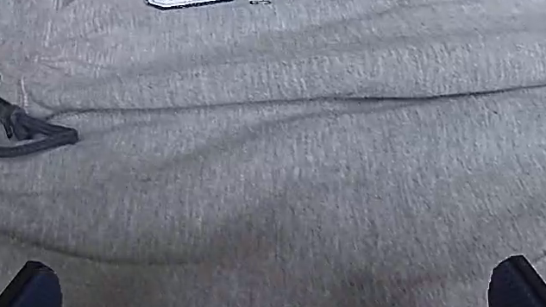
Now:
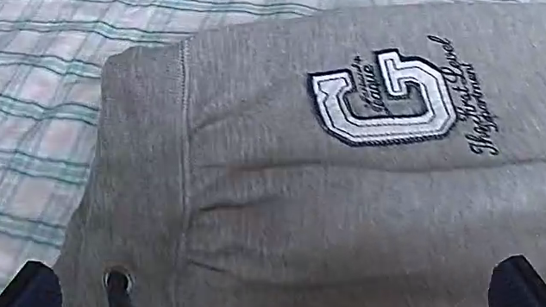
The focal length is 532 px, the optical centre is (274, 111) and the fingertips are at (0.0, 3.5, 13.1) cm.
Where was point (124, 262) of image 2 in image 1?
out of view
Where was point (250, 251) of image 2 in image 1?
[79, 60]
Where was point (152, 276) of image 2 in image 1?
[13, 75]
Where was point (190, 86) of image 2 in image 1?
out of view
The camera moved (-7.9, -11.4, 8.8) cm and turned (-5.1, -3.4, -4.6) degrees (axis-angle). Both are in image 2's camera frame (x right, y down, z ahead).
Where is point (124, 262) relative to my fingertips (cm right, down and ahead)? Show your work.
Same point in image 1: out of view, so can't triangulate
Estimated depth ≈ 18.5 cm
Right of the camera ≈ -5.5 cm
Down from the camera ≈ 5.6 cm
Offset = (right, down, depth) - fingertips = (-5.5, 5.6, 18.5) - (0.0, 3.5, 13.1) = (-5.5, 2.1, 5.4) cm
Would closing now pinch that exact spot? no
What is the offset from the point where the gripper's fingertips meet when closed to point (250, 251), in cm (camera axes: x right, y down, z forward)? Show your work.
Same point in image 1: (79, 60)
Lens distortion: small
Without the rotation = (79, 60) rotated by (5.1, 3.4, 4.6) degrees = (118, -1)
Shift in y = -1 - 251 = -252 px
Pixels from centre = -1 - 111 = -112 px
Depth = (focal length · move down - pixels from centre · move ahead) / shift = (532 · (-11.4) - (-112) · 8.8) / (-252) = (-6064.8 - (-985.6)) / (-252) = -5079.2 / (-252) = 20.2 cm
Right of the camera = (x - centre x) · depth / focal length = (250 - 274) · 20.2 / 532 = -0.9 cm
Down from the camera = (y - centre y) · depth / focal length = (251 - 111) · 20.2 / 532 = 5.3 cm
Offset = (right, down, depth) - fingertips = (-0.9, 5.3, 20.2) - (0.0, 3.5, 13.1) = (-0.9, 1.8, 7.1) cm
Would closing now pinch that exact spot? no
